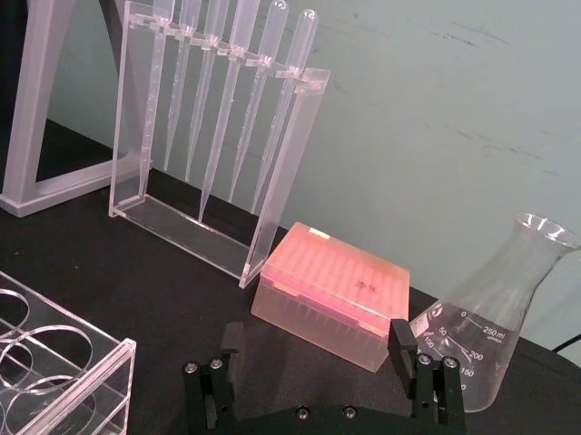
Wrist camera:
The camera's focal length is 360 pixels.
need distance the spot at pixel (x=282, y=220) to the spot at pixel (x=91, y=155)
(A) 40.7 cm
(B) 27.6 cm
(A)
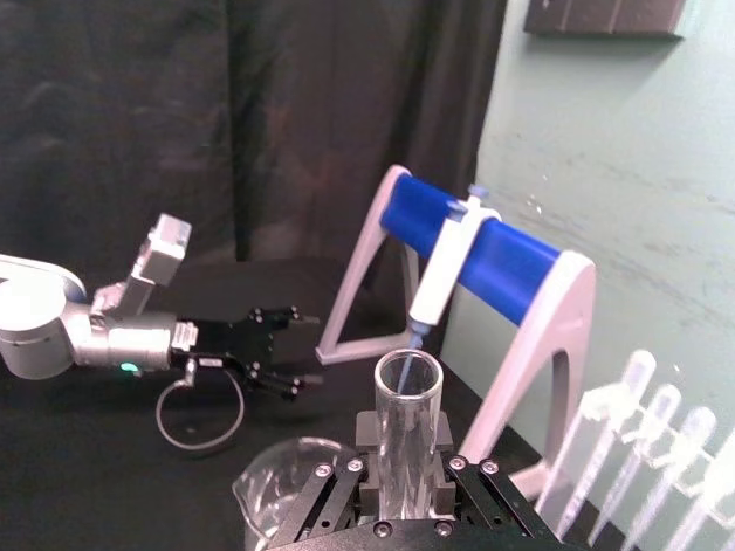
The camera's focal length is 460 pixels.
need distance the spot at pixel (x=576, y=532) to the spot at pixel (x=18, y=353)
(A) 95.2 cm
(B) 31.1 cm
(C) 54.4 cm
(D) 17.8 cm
(C)
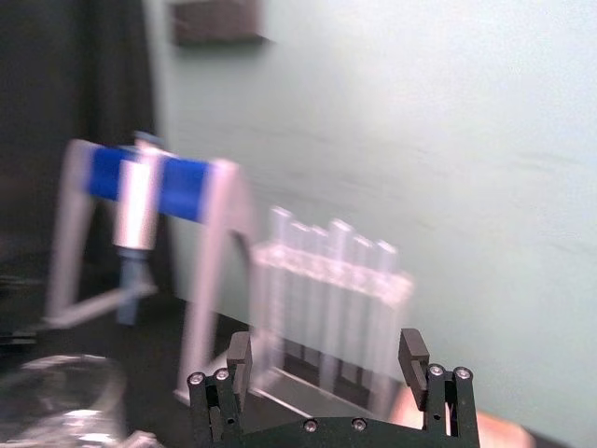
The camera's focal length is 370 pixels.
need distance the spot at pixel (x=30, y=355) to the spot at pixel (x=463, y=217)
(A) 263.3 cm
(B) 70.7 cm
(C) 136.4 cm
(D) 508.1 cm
(B)
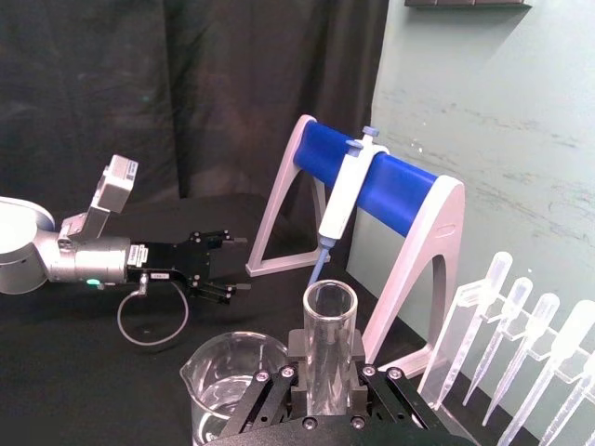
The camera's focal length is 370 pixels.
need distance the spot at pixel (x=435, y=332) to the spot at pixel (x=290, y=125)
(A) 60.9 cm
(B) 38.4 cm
(A)
